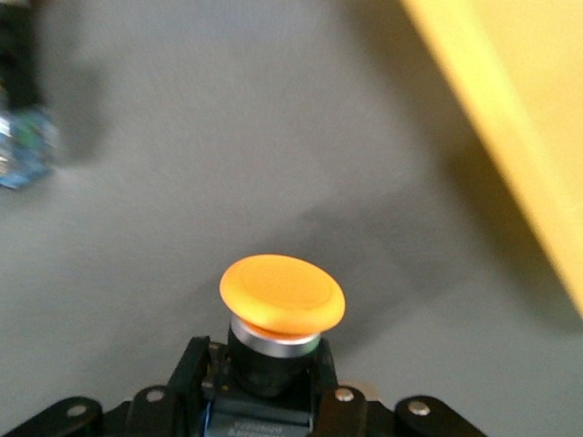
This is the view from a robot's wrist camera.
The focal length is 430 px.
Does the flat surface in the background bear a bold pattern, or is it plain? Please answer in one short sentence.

The surface is plain, with only soft shadows across it.

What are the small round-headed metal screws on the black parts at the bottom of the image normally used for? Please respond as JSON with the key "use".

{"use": "fastening parts together"}

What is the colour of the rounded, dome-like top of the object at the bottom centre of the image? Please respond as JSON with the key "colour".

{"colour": "orange"}

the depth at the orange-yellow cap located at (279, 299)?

128 mm.

